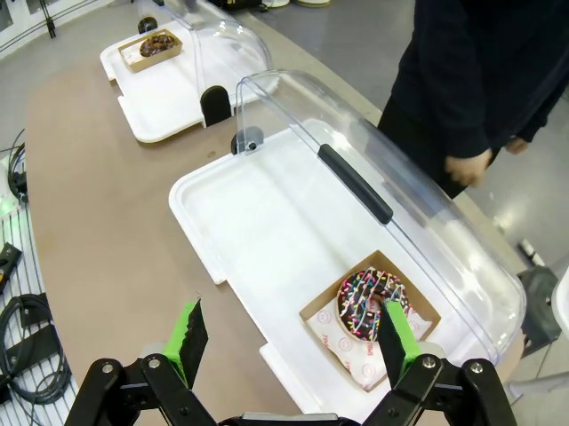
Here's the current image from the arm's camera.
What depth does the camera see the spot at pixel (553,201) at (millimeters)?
1699
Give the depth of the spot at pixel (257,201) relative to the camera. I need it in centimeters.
48
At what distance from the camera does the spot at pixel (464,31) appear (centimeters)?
31
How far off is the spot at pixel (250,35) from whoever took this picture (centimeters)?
51
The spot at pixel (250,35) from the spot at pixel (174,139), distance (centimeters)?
24
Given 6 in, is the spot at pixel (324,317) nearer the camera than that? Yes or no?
no
